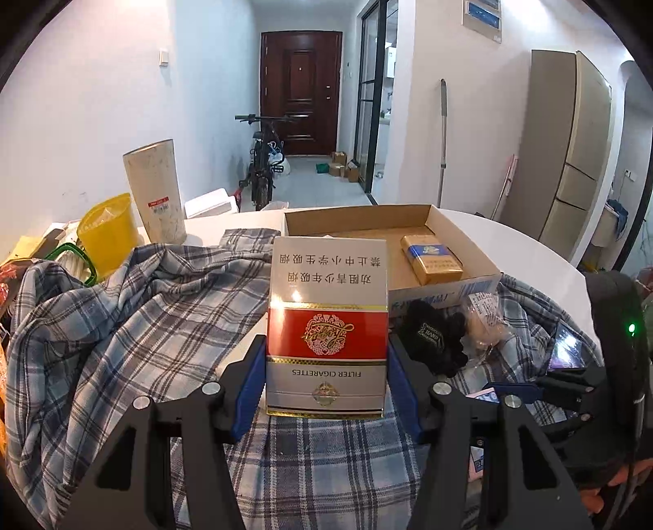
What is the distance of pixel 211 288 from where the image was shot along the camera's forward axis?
0.926 ft

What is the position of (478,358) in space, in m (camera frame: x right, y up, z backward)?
(0.149, -0.081, -0.202)

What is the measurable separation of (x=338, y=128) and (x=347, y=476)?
411.4 centimetres

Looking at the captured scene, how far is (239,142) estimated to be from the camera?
91.33 inches

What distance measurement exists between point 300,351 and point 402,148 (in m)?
1.516

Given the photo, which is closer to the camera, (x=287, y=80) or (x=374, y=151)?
(x=374, y=151)

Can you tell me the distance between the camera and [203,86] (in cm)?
117.4

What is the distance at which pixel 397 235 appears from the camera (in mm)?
369

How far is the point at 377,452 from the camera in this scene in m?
0.150

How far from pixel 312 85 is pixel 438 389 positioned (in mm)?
4174

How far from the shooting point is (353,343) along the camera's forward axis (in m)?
0.106

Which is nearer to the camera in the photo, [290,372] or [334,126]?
[290,372]

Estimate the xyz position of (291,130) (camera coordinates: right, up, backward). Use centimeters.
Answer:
(-55.3, 228.7, -345.5)

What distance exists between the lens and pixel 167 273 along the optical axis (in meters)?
0.267

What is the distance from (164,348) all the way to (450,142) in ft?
5.465

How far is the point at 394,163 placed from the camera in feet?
4.790

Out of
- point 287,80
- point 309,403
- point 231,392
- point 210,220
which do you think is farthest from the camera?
point 287,80

